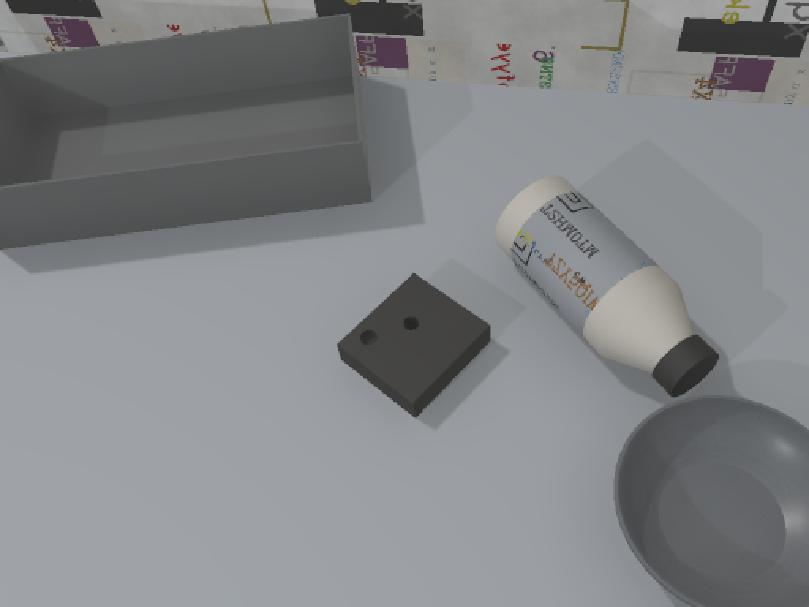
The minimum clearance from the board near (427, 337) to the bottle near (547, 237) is 3.3 cm.
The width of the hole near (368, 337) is 0.9 cm.
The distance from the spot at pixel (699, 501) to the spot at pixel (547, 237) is 14.7 cm.
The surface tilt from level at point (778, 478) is 32°.
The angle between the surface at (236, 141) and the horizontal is 0°.
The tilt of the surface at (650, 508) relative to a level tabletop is 31°.
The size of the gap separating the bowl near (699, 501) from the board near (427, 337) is 9.2 cm.
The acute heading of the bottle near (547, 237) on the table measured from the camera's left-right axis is 58°.
